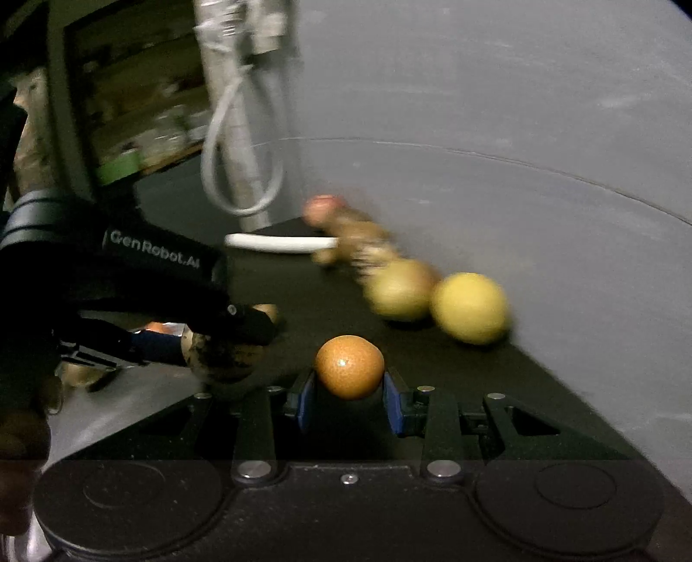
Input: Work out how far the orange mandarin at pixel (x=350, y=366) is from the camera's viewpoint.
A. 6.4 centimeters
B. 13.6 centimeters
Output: B.
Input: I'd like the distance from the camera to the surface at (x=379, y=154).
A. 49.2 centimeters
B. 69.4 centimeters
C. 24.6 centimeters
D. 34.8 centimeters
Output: D.
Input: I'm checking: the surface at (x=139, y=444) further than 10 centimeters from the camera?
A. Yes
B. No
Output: B.
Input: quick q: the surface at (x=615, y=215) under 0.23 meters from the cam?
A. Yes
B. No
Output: A.
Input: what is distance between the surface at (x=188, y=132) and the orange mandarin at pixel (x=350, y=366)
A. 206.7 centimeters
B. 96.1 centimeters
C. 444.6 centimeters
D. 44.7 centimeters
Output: A.
